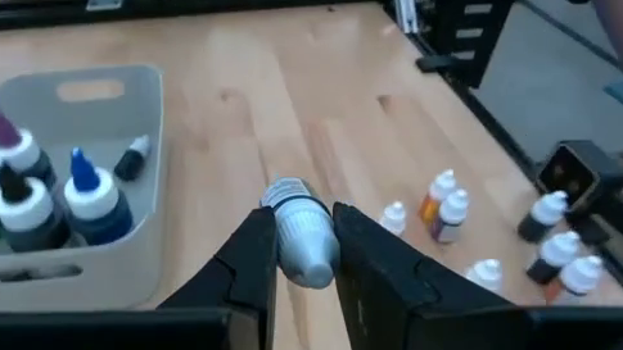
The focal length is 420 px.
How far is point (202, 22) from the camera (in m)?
0.617
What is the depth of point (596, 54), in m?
2.203
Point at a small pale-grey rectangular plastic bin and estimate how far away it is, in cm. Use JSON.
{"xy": [91, 108], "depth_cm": 38.2}
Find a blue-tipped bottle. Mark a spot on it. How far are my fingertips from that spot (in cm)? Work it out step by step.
Where the fingertips would meet: at (300, 218), depth ≈ 11.0 cm
Blue-tipped bottle: at (96, 200), depth ≈ 23.4 cm
Forward = object depth - fingertip depth = 23.4 - 11.0 = 12.4 cm
Right of the fingertips ≈ -10.3 cm
Down from the fingertips ≈ 1.2 cm
Distance = sqrt(forward^2 + right^2 + down^2) = sqrt(12.4^2 + (-10.3)^2 + 1.2^2) = 16.2 cm
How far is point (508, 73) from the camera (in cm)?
208.0
